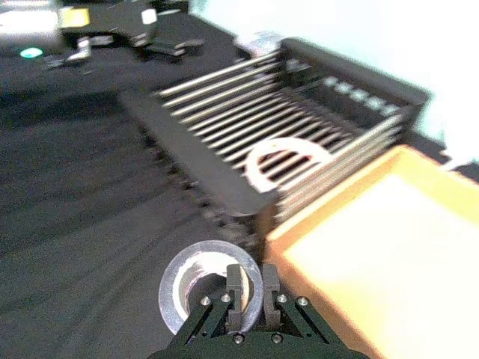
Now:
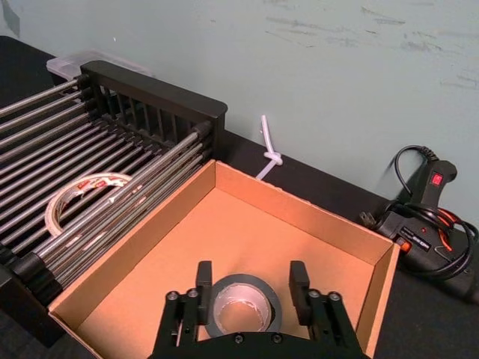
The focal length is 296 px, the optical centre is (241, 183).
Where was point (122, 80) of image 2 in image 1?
[321, 57]
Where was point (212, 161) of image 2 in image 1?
[403, 146]
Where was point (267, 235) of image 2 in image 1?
[449, 230]
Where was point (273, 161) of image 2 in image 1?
[457, 160]
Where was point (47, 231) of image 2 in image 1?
[245, 176]
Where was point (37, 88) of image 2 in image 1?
[222, 58]
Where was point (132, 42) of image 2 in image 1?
[319, 23]
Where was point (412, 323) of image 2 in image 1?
out of view
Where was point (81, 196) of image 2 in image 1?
[270, 155]
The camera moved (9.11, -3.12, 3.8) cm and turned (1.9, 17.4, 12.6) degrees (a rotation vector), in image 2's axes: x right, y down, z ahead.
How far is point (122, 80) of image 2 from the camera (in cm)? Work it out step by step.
Same point in image 1: (321, 57)
Lens distortion: small
With the camera's turn undone = (321, 57) rotated by (-1.9, -17.4, -12.6) degrees = (202, 67)
Disparity in x = 202 - 122 = 80 px
Pixels from centre = 202 - 241 = -39 px
Depth = (focal length · move right - pixels from centre · move ahead) / disparity = (296 · 9.11 - (-39) · 3.8) / 80 = (2696.56 - (-148.2)) / 80 = 2844.76 / 80 = 35.6 cm
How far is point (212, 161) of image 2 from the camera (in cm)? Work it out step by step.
Same point in image 1: (403, 146)
Lens distortion: small
With the camera's turn undone = (403, 146) rotated by (-1.9, -17.4, -12.6) degrees = (291, 138)
Disparity in x = 291 - 212 = 79 px
Pixels from centre = 291 - 241 = 50 px
Depth = (focal length · move right - pixels from centre · move ahead) / disparity = (296 · 9.11 - 50 · 3.8) / 79 = (2696.56 - 190) / 79 = 2506.56 / 79 = 31.7 cm
